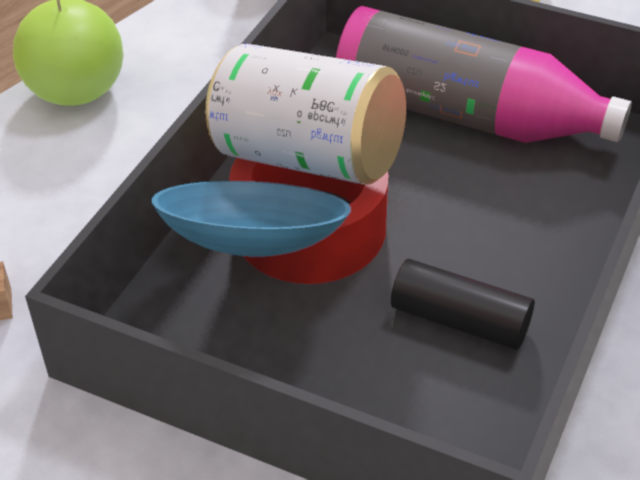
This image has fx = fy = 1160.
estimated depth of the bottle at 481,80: 824 mm
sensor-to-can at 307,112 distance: 703 mm
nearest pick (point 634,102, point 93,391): point 93,391
